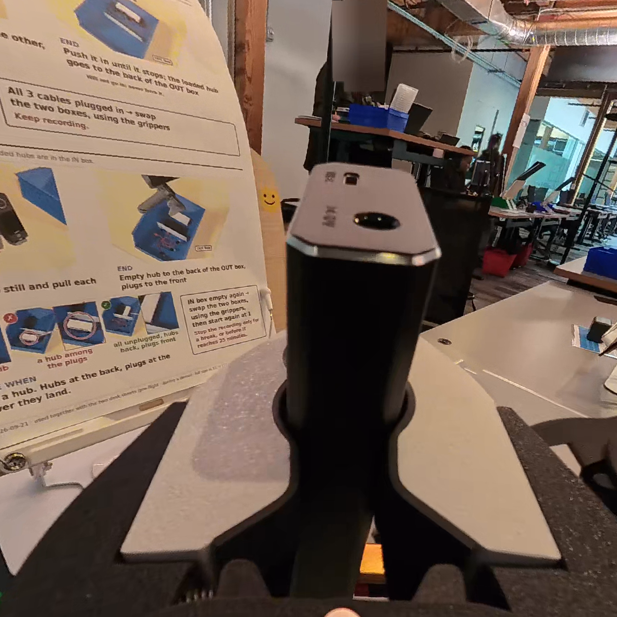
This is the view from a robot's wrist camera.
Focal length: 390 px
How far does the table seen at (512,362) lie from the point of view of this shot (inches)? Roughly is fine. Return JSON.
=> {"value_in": 35}
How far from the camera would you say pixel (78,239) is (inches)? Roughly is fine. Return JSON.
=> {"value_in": 12}
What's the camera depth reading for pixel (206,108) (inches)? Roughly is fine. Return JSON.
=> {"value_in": 15}
